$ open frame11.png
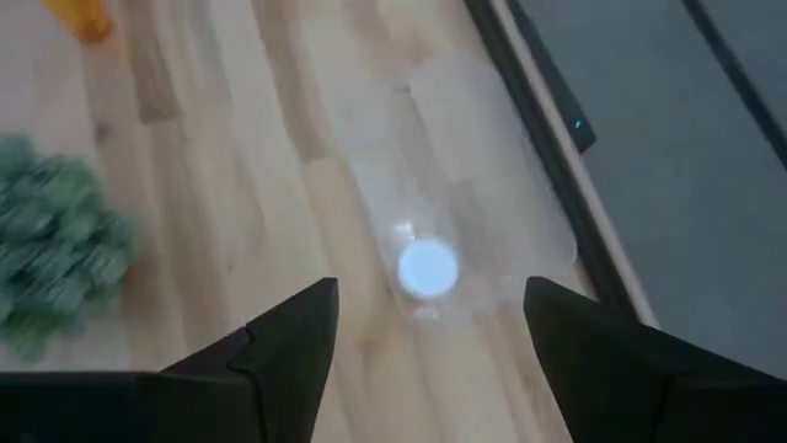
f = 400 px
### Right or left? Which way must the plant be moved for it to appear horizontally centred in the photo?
right

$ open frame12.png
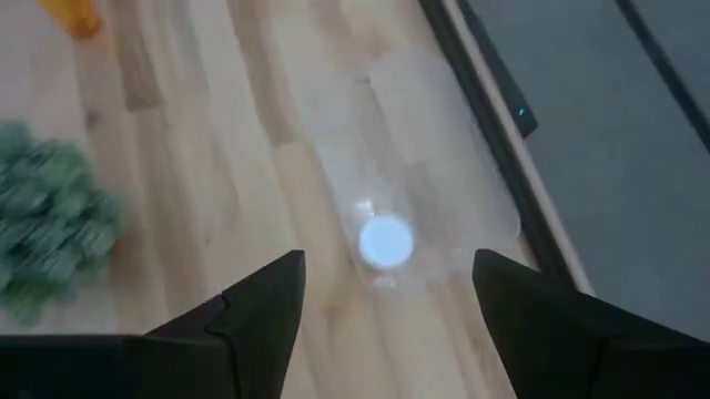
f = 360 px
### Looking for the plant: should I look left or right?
left

